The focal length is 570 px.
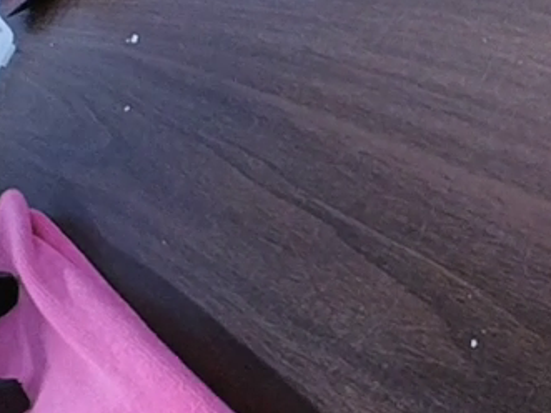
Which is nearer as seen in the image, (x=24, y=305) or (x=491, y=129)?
(x=491, y=129)

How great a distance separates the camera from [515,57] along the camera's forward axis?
0.509 ft

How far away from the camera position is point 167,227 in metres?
0.218

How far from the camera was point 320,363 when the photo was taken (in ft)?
0.503

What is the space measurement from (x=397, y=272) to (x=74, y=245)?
0.544 ft

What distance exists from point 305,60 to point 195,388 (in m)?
0.124

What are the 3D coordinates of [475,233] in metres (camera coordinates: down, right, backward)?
(0.007, 0.052, -0.141)

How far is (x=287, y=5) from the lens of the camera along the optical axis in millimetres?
233

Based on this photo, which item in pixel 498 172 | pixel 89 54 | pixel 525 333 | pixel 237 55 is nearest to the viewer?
pixel 525 333

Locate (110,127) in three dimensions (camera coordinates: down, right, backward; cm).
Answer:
(-4.0, -8.4, -28.0)

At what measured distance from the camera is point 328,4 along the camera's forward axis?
0.710ft

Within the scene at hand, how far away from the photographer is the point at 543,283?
0.125m

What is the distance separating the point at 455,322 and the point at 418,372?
16 mm

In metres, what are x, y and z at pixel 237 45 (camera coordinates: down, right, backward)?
(-0.070, -0.018, -0.241)

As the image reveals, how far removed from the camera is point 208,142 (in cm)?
22.3

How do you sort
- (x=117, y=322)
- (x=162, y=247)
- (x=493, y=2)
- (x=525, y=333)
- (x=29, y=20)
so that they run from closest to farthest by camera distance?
(x=525, y=333) < (x=493, y=2) < (x=117, y=322) < (x=162, y=247) < (x=29, y=20)

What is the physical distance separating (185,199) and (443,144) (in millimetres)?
104

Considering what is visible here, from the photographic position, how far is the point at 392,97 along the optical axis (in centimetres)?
17.7

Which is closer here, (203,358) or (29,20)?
(203,358)

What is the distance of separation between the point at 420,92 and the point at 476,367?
0.087 metres

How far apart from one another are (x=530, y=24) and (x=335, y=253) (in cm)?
9.4

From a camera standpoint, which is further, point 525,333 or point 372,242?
point 372,242

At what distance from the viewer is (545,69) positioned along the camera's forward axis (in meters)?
0.148
